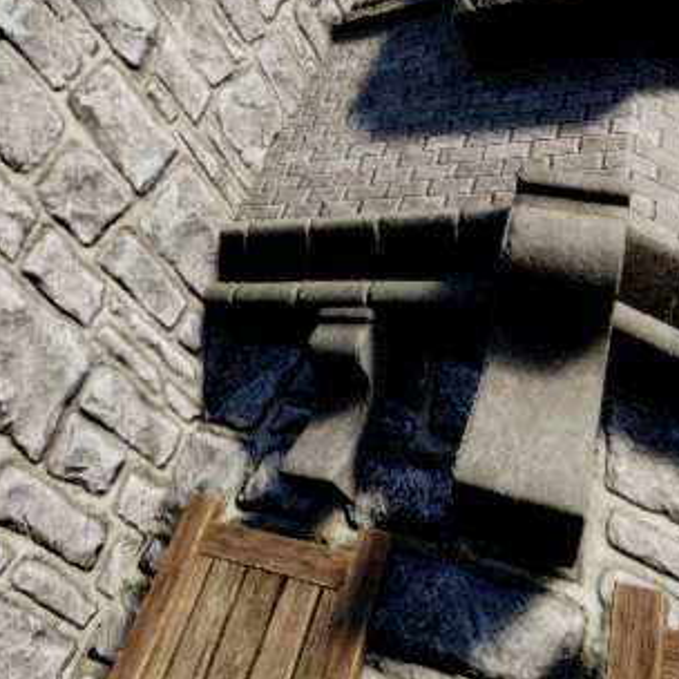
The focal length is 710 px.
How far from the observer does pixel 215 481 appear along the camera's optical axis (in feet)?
13.0

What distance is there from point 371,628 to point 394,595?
6.0 inches

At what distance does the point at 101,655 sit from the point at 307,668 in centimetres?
114

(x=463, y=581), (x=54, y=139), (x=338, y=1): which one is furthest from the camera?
(x=338, y=1)

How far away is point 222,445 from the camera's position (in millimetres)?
4076

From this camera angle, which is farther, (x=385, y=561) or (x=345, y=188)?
(x=345, y=188)

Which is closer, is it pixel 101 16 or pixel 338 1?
pixel 101 16

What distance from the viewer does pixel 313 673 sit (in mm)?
3124

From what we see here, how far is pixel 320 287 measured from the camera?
378cm

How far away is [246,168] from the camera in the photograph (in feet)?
14.7

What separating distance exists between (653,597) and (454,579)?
2.48 ft

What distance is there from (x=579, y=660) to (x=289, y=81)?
3.75m

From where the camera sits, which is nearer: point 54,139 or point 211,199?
point 54,139

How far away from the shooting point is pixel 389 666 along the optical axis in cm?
302

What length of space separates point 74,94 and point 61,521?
2.05m

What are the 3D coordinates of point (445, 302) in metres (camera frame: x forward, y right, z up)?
(3.36, 0.49, 0.19)

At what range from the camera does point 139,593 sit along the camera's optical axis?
3779 mm

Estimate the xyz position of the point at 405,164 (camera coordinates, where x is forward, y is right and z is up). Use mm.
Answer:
(4004, 379, 1026)

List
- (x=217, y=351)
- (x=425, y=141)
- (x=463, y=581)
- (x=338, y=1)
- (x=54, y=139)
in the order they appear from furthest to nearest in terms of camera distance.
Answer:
(x=338, y=1), (x=217, y=351), (x=425, y=141), (x=54, y=139), (x=463, y=581)

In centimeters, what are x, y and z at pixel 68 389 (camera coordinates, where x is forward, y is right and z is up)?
(350, -130, -21)

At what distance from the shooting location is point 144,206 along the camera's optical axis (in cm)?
380

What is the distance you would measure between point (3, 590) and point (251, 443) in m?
1.30

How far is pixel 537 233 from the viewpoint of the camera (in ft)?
9.73
